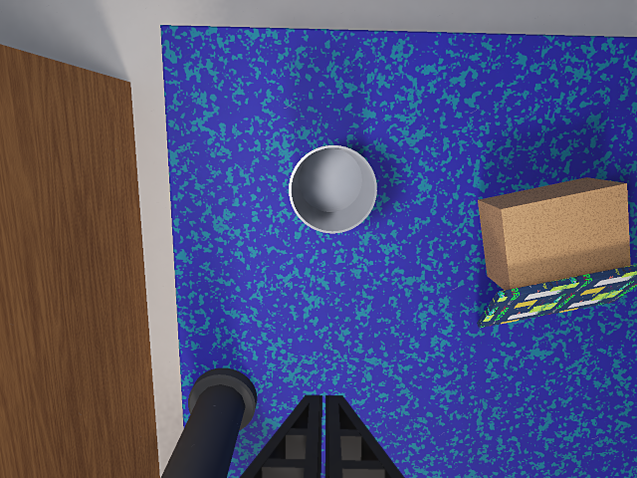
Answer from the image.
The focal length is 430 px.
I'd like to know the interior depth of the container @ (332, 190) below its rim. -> approx. 9.6 cm
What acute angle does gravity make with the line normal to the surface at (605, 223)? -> approx. 0 deg
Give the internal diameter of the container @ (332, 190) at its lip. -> approx. 8.2 cm
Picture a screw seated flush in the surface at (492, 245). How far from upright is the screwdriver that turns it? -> approx. 90 deg
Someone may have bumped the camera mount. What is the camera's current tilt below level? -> approx. 77 deg
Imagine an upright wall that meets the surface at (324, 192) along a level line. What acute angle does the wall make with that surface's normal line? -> approx. 0 deg
